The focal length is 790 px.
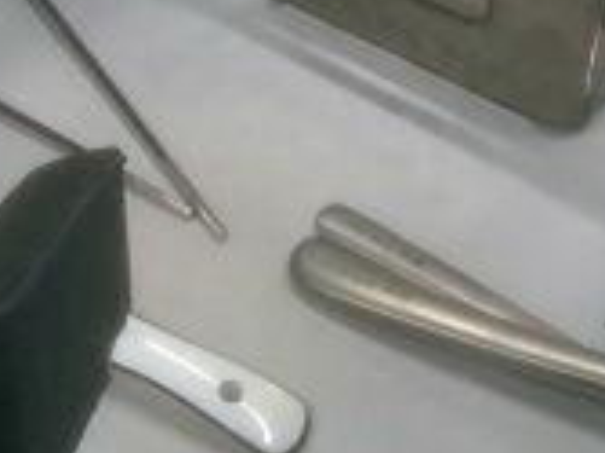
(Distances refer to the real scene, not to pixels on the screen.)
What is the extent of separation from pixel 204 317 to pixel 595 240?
116 mm

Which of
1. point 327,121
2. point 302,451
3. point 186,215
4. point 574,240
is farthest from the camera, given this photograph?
point 327,121

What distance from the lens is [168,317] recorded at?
0.229 metres

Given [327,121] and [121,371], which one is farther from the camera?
[327,121]

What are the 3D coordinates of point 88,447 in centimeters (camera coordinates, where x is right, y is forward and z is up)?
(-5.4, 20.5, -5.5)

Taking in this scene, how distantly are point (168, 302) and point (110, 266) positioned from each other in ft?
0.468

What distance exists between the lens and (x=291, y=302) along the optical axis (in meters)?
0.228

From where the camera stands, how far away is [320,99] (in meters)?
0.286

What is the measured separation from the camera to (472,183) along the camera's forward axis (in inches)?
9.94

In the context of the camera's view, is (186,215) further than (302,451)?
Yes

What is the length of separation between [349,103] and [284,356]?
0.106 metres

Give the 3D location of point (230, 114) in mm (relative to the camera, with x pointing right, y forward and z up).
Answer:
(-26, 285, 41)

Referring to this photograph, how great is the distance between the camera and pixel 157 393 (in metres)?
0.213

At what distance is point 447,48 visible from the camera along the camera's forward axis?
0.894 ft

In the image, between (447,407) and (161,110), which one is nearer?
(447,407)

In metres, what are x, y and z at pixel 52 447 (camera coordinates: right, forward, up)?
(-0.023, 0.076, -0.021)

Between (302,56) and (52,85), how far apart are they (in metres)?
0.099

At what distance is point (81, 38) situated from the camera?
1.069ft

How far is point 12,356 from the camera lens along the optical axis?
0.221 ft

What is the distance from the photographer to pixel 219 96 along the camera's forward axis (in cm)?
29.2

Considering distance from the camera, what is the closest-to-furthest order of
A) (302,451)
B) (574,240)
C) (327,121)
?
(302,451) < (574,240) < (327,121)
